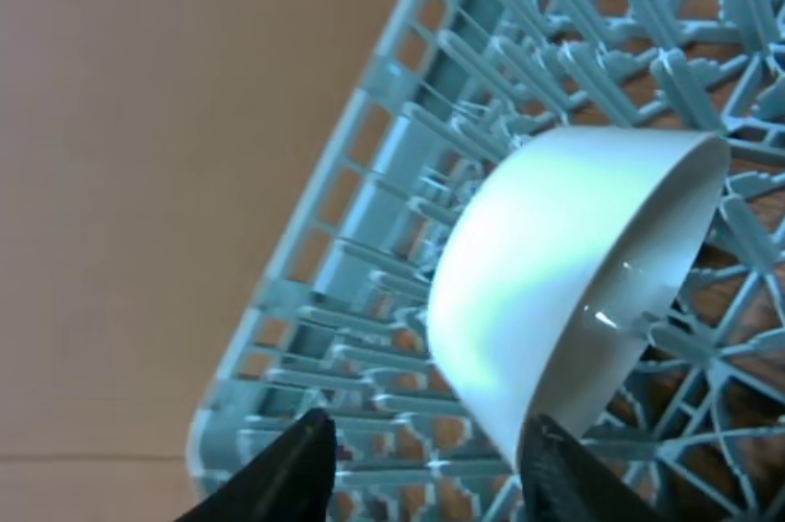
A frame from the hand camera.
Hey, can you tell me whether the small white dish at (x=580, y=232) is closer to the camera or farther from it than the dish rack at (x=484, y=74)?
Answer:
Closer.
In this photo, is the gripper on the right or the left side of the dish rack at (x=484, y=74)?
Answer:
Left.
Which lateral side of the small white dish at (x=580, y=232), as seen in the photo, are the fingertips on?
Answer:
Left.
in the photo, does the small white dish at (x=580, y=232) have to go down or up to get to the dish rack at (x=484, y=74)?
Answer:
Up.
